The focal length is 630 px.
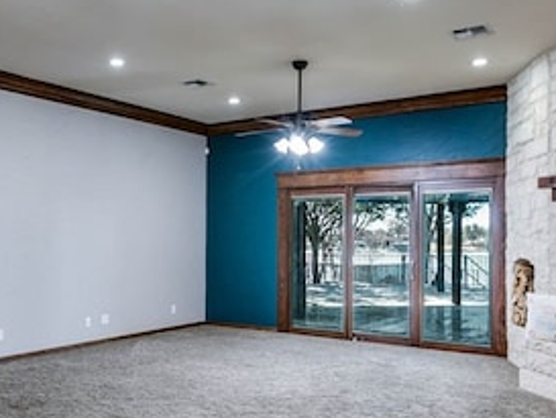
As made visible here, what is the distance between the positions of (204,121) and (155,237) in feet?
5.65

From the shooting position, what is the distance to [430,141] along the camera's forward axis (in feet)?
24.0

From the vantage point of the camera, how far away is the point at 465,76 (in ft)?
21.3

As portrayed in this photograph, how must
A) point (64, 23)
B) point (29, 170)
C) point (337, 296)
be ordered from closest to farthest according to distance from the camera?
point (64, 23)
point (29, 170)
point (337, 296)

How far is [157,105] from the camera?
7.43 metres

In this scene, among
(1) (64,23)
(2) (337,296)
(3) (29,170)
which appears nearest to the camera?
(1) (64,23)

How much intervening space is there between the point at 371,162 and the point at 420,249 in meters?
1.17

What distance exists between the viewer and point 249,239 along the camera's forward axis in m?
8.47

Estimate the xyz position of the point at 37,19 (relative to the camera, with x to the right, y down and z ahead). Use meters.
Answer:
(-1.74, -1.35, 4.47)

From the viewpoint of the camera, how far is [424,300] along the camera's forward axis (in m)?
7.28

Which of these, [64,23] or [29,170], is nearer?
[64,23]

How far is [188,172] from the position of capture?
27.8 ft

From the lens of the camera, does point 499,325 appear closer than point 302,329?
Yes

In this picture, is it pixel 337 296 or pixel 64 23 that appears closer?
pixel 64 23

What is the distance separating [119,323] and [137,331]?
1.13 ft

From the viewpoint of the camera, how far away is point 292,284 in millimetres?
8159

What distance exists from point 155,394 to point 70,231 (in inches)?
101

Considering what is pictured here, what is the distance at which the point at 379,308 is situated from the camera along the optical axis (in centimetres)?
772

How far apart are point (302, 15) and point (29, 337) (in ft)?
13.2

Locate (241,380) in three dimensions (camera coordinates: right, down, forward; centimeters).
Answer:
(-33, 148, 538)

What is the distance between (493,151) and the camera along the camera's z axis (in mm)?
6937

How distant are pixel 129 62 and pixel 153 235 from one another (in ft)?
9.12

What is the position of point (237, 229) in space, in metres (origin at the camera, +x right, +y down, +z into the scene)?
(-0.58, 0.29, 8.57)
